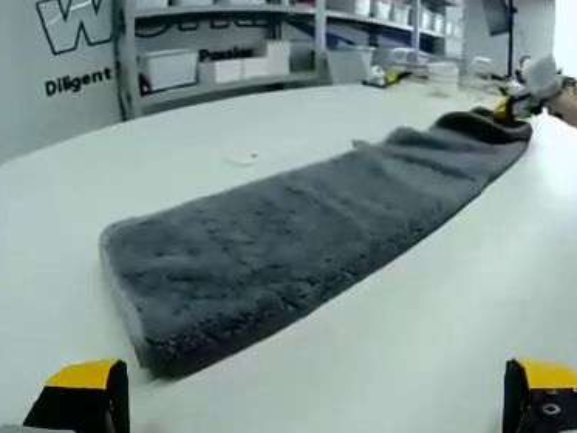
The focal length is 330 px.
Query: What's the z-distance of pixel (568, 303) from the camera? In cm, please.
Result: 16.7 cm
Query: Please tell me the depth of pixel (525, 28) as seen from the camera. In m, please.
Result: 3.843 m
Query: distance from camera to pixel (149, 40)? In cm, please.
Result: 214.7 cm
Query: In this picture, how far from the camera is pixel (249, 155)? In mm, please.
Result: 468 mm
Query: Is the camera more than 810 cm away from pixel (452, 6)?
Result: No
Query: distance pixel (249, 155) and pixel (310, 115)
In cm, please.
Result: 30.3 cm
